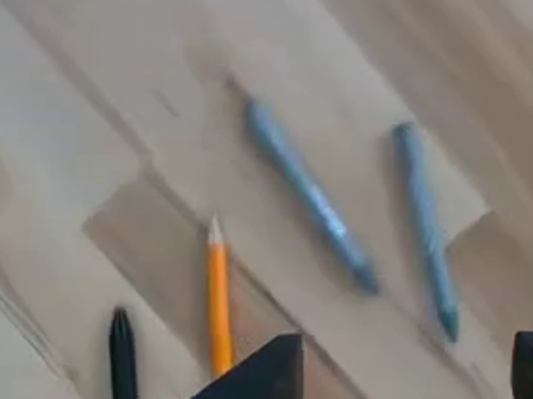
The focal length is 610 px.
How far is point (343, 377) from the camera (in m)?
0.253
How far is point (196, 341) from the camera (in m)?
0.253
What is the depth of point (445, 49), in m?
0.231
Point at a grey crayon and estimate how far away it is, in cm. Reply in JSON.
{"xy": [260, 121], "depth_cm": 23.7}
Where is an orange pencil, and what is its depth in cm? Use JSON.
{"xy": [219, 253], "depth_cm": 24.4}
